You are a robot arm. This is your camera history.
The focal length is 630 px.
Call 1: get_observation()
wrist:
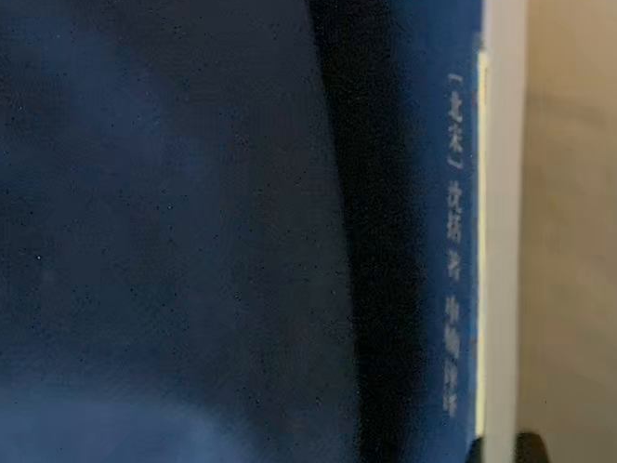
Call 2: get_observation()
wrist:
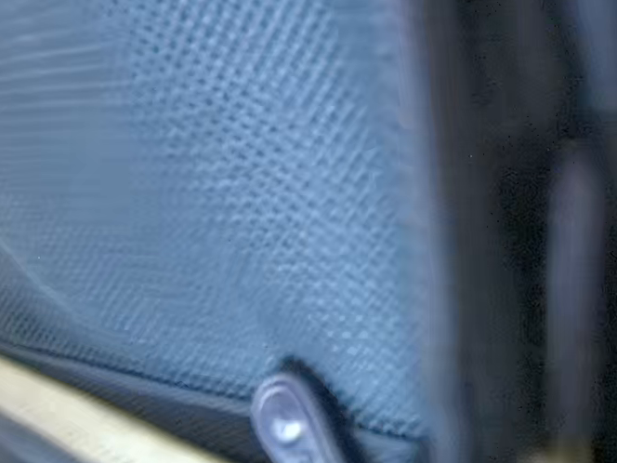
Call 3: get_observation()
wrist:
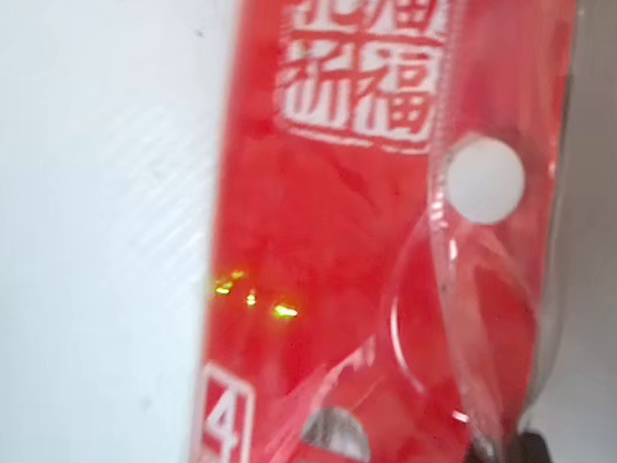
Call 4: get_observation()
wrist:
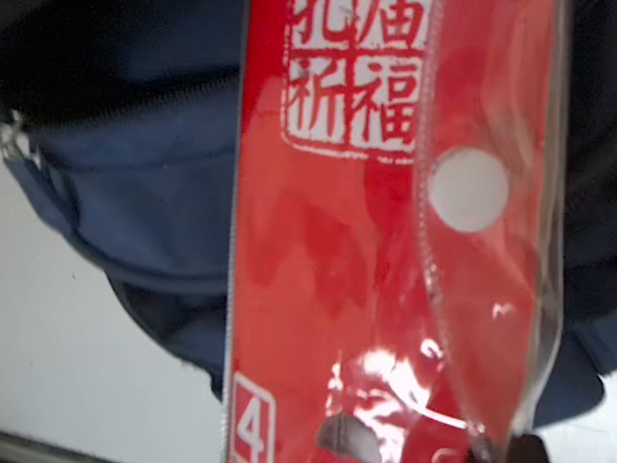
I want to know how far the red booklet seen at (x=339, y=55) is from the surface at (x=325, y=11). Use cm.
1.0cm

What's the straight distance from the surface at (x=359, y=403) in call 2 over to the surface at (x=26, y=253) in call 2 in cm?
8.8cm

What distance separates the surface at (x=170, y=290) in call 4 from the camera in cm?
22.3cm

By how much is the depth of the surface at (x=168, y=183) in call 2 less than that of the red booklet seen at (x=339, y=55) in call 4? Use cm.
2.0cm

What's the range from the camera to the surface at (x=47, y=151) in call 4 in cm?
20.8cm

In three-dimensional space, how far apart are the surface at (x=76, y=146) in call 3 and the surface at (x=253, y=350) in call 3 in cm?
6.7cm

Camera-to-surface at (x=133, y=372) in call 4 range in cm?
40.3cm

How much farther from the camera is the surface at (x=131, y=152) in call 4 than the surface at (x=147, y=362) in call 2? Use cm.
5.9cm

